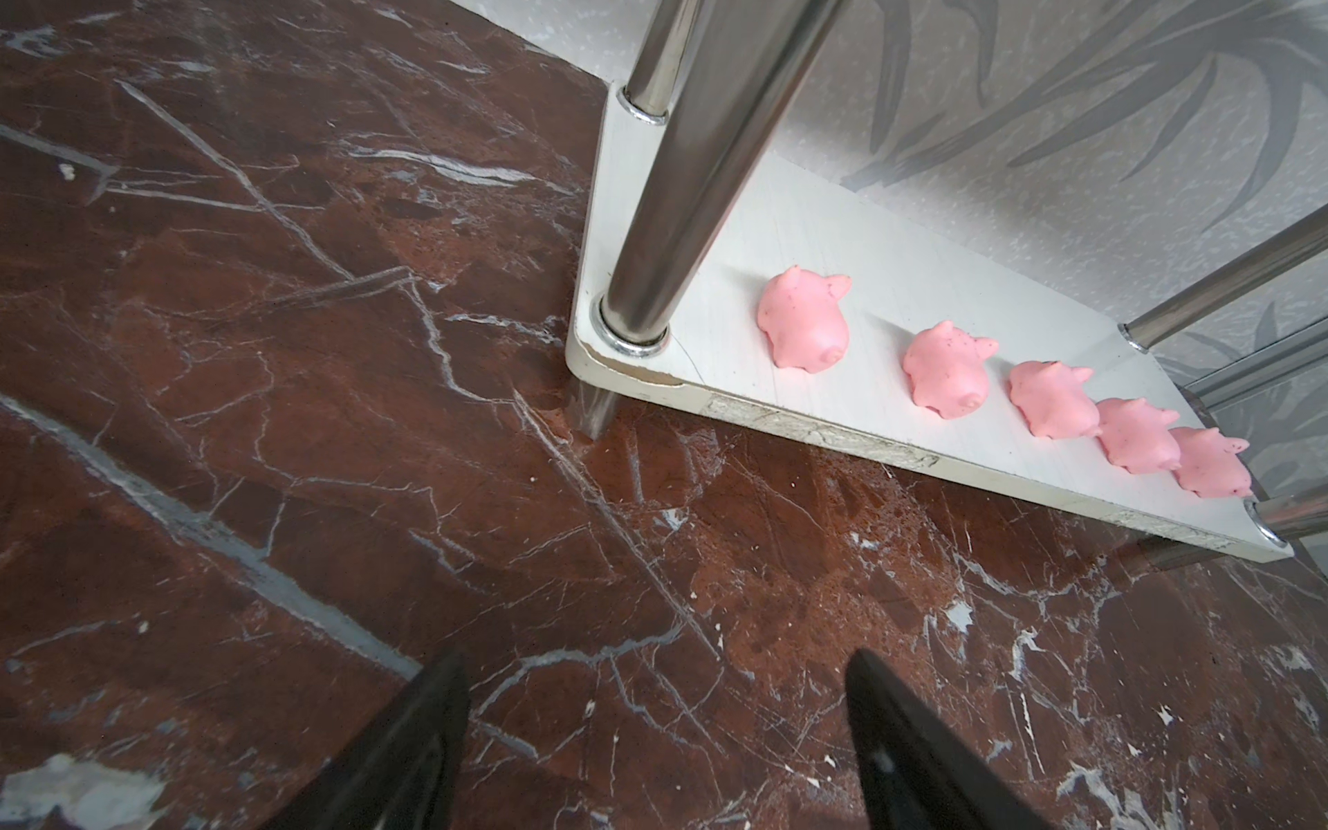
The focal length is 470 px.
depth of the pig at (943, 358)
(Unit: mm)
216 mm
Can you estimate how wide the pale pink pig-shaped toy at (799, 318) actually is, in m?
0.037 m
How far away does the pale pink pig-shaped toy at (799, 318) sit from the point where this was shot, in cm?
18.5 cm
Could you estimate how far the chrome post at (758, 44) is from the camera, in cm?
9.8 cm
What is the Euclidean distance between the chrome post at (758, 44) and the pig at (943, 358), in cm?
16.9 cm
